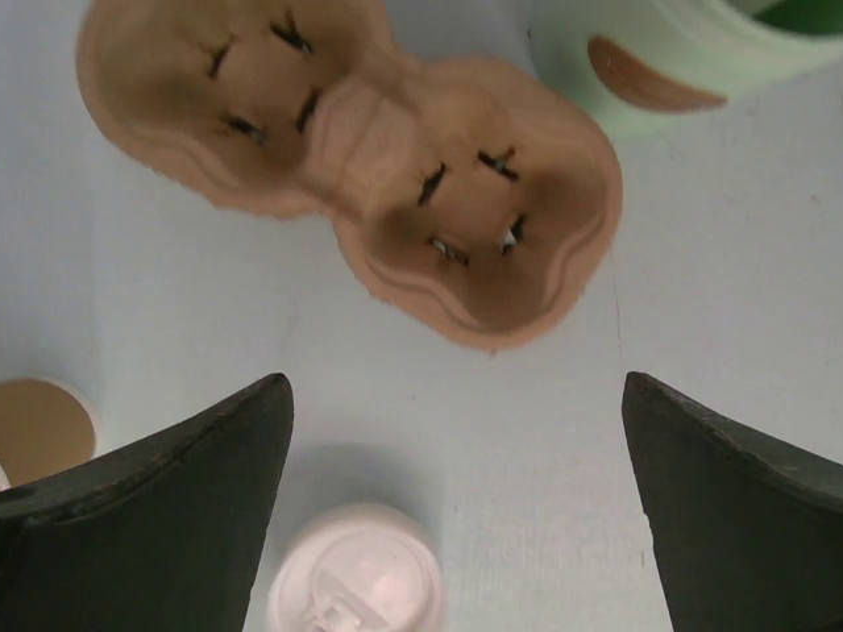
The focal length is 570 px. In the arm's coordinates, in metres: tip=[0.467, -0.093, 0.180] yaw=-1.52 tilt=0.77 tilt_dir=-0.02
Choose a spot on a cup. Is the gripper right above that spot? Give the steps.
Cup: pixel (651, 59)
Spot straight below the gripper: (445, 337)
Offset right in the picture ≈ 0.073 m
Offset up in the picture ≈ 0.101 m
Picture right, in the arm's axes = (cos(yaw), sin(yaw)) = (cos(-1.52), sin(-1.52)) = (0.051, -0.999)
Picture up, in the arm's axes = (-sin(yaw), cos(yaw)) = (0.999, 0.051)
Move = offset right × picture right + offset up × picture up = 0.073 × (0.051, -0.999) + 0.101 × (0.999, 0.051) = (0.105, -0.068) m
Target = tip + move = (0.467, -0.093) + (0.105, -0.068) = (0.572, -0.161) m
Length of the move = √(0.105² + (-0.068)²) = 0.125 m
Lined up (within 0.02 m)? 0.125 ≥ 0.02, so no
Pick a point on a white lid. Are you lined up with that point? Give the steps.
White lid: pixel (356, 585)
Spot straight below the gripper: (445, 337)
Offset right in the picture ≈ -0.047 m
Offset up in the picture ≈ -0.144 m
Picture right, in the arm's axes = (cos(yaw), sin(yaw)) = (cos(-1.52), sin(-1.52)) = (0.051, -0.999)
Picture up, in the arm's axes = (-sin(yaw), cos(yaw)) = (0.999, 0.051)
Move = offset right × picture right + offset up × picture up = -0.047 × (0.051, -0.999) + (-0.144) × (0.999, 0.051) = (-0.146, 0.040) m
Target = tip + move = (0.467, -0.093) + (-0.146, 0.040) = (0.321, -0.053) m
Length of the move = √((-0.146)² + 0.040²) = 0.151 m
Lined up (within 0.02 m)? 0.151 ≥ 0.02, so no
